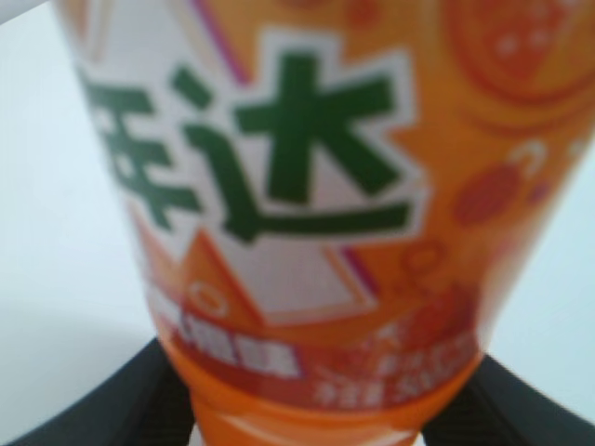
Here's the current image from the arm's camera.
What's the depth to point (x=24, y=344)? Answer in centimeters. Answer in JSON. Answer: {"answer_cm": 17.0}
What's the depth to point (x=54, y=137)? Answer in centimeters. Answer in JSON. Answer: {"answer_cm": 26.3}
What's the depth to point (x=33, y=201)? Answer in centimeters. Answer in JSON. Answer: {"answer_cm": 22.4}
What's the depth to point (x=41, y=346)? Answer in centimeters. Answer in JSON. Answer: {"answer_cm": 17.0}
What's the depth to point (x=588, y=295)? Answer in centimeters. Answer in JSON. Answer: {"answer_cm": 20.1}
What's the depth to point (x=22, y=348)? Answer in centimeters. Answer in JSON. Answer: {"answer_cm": 16.9}
